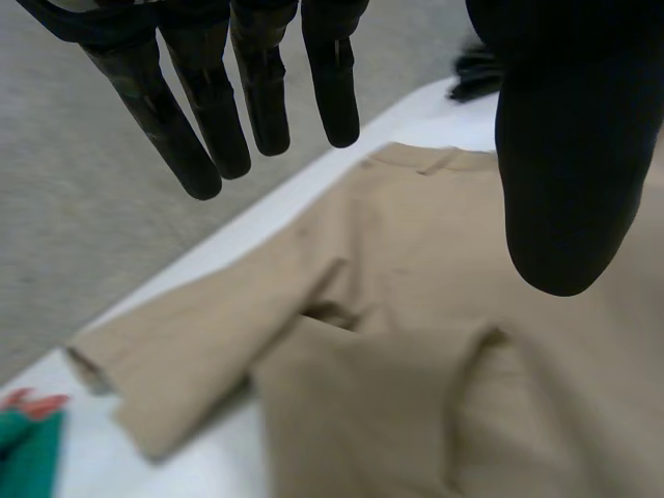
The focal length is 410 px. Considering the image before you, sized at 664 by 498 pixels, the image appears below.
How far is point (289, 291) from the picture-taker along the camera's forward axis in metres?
0.315

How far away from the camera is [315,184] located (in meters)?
0.640

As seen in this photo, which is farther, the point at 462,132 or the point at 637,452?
the point at 462,132

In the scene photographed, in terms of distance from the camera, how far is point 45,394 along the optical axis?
1.401ft

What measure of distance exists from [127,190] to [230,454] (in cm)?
48.8

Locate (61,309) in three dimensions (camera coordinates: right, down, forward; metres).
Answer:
(-0.388, 0.082, 0.578)

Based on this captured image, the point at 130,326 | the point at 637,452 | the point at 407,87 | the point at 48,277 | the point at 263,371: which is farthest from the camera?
the point at 407,87

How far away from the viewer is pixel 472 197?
1.130 ft

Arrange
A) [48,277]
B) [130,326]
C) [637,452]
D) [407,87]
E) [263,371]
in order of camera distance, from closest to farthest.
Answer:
[637,452] → [263,371] → [130,326] → [48,277] → [407,87]

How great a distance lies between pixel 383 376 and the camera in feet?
0.693

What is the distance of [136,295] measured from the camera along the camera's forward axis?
2.005 feet

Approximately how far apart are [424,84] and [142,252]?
67.0 cm

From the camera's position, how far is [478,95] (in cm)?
62.2

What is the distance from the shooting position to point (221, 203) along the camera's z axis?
694 millimetres

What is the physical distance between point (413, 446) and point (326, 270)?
6.51 inches

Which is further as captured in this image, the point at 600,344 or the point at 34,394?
the point at 34,394

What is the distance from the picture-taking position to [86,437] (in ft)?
1.081

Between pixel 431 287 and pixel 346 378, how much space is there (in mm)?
84

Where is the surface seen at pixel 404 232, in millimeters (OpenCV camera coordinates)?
(59, -16, 340)

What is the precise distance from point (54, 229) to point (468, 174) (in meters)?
0.543

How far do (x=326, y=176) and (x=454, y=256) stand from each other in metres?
0.400

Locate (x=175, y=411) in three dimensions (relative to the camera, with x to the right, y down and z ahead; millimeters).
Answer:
(-108, 109, 278)
